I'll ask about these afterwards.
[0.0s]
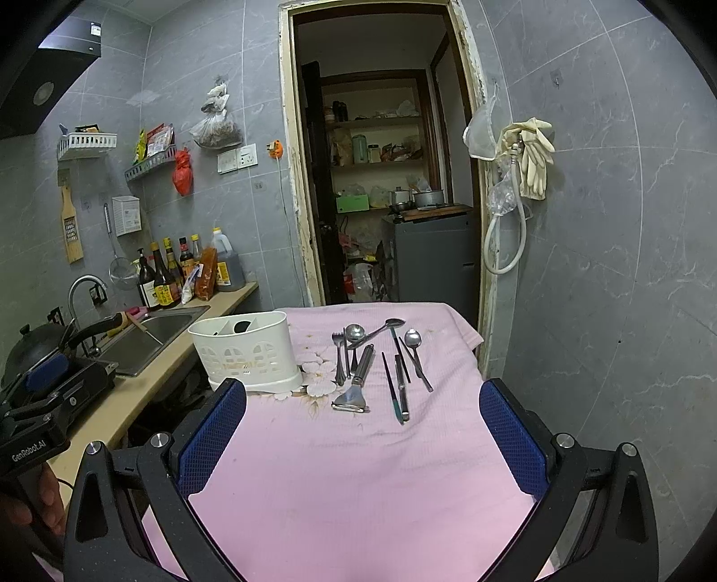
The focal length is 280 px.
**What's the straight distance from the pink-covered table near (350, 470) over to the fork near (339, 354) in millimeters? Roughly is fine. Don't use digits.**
two hundred sixty-three millimetres

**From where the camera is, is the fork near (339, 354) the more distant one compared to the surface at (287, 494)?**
yes

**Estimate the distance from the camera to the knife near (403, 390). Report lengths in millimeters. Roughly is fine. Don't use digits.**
four hundred eighteen millimetres

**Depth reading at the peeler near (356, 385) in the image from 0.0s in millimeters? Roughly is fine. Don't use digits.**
four hundred thirty-eight millimetres

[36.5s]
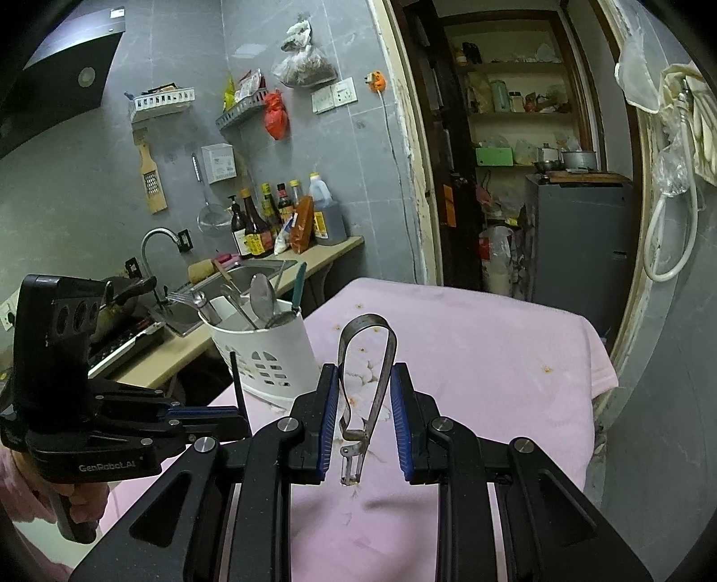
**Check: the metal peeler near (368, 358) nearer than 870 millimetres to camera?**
yes

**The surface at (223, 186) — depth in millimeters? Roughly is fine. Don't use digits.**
nine hundred fifty-eight millimetres

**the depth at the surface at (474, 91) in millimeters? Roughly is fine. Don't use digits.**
one thousand three hundred twenty-five millimetres

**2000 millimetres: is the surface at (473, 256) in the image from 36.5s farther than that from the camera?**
no

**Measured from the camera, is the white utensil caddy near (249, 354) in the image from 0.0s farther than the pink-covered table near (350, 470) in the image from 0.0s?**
yes

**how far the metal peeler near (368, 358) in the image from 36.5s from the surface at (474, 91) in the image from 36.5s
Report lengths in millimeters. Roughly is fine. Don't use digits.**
one thousand nine hundred twenty-six millimetres

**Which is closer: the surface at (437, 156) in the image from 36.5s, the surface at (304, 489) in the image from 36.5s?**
the surface at (304, 489) in the image from 36.5s

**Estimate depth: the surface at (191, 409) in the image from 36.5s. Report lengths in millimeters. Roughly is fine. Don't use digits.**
one hundred forty-five millimetres

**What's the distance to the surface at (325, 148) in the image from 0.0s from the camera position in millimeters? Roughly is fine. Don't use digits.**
one thousand six hundred twenty millimetres

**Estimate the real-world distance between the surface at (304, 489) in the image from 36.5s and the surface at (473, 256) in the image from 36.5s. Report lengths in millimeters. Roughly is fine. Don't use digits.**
one thousand five hundred twenty-four millimetres

